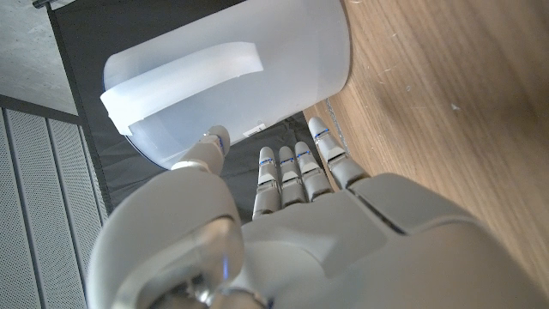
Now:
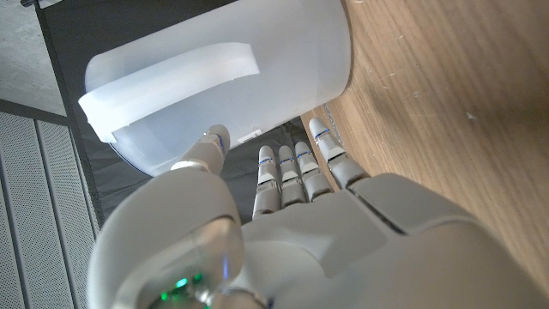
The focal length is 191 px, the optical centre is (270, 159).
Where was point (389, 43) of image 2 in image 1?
[384, 41]
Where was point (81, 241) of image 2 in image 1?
[93, 238]
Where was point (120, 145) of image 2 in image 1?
[135, 138]
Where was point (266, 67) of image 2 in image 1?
[270, 65]
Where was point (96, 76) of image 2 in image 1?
[113, 75]
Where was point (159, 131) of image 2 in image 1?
[170, 125]
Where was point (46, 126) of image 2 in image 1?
[57, 124]
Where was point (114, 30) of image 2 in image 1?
[122, 30]
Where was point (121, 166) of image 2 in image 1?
[130, 161]
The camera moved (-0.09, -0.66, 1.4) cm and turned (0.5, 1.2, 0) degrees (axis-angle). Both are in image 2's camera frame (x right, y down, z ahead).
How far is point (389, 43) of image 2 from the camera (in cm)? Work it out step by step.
In image 1: (384, 41)
Lens distortion: small, but non-square pixels can throw off triangulation
Estimated depth ≈ 15.3 cm
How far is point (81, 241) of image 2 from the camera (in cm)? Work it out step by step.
In image 1: (93, 238)
Lens distortion: small, but non-square pixels can throw off triangulation
Estimated depth ≈ 125.2 cm
